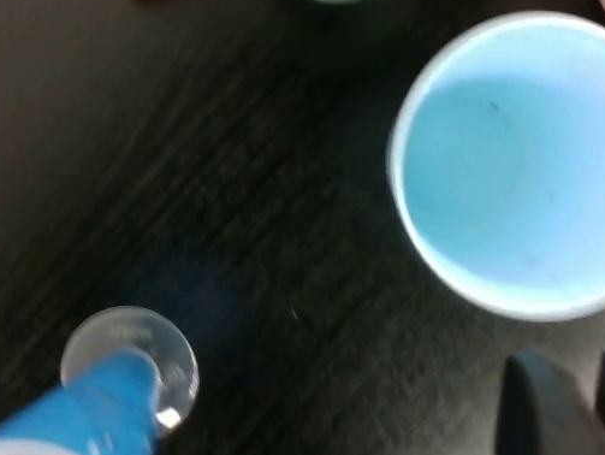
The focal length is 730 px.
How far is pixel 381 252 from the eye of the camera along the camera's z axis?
0.288 meters

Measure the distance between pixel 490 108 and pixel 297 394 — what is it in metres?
0.135

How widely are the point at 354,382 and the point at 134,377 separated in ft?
0.290

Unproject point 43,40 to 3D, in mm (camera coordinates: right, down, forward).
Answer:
(-100, -72, 282)

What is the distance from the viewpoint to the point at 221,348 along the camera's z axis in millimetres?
289

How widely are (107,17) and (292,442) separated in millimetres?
181

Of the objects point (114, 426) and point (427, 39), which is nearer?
point (114, 426)

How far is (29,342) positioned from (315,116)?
14.3 centimetres

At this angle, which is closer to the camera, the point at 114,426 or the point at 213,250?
the point at 114,426

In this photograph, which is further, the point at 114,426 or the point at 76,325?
the point at 76,325

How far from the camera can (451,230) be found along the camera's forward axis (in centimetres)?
28.6

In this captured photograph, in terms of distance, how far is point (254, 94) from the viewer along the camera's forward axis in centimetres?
28.4

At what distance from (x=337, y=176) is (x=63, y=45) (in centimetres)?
11.7

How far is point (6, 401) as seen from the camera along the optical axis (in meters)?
0.290

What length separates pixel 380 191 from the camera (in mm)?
287

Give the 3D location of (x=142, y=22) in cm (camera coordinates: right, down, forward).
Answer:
(-6.2, -7.9, 28.3)

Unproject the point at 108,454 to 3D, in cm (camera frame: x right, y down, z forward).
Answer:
(-4.6, 5.4, 17.4)

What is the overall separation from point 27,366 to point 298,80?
155 millimetres

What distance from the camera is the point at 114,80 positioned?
28.3cm

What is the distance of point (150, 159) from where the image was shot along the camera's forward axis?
0.936ft

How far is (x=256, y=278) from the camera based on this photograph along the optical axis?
0.288m
